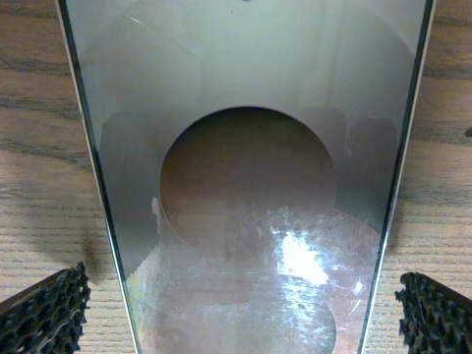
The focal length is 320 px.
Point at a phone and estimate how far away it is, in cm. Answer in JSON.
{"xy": [246, 94], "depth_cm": 8.1}
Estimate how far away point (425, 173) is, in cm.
9.5
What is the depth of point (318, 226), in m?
0.10
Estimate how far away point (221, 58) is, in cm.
7.7
